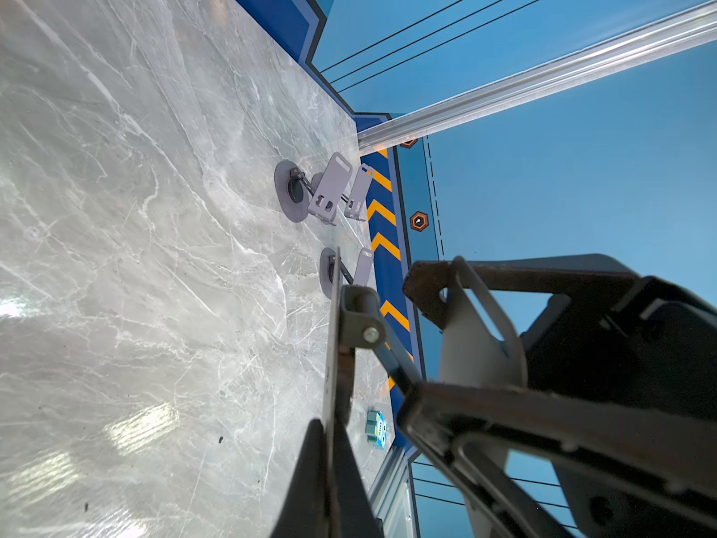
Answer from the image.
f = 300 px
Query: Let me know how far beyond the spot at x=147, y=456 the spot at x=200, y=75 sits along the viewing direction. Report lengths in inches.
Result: 3.5 inches
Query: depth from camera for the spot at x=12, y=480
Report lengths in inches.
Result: 5.4 inches
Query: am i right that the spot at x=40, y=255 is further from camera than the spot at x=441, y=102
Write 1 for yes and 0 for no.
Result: 0
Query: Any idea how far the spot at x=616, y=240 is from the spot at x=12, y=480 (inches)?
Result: 32.0 inches
